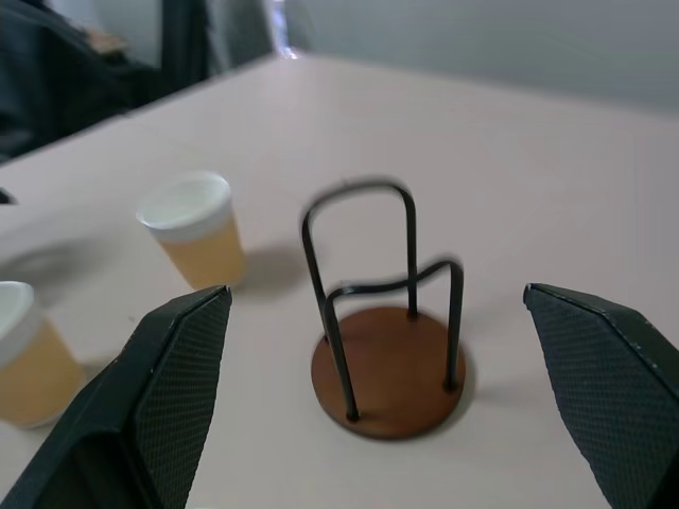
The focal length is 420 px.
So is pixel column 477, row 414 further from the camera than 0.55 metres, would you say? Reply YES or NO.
NO
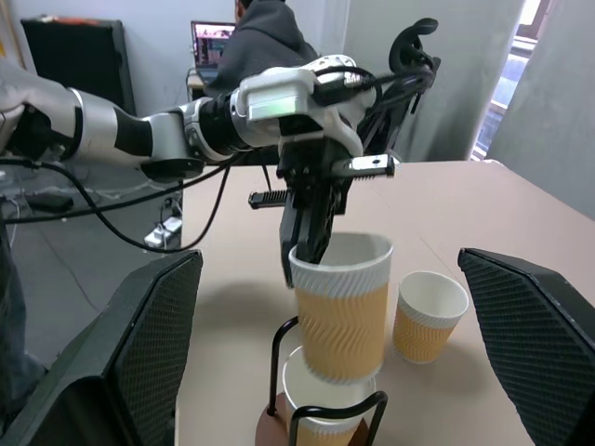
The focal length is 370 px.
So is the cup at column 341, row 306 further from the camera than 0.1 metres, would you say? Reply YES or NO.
YES
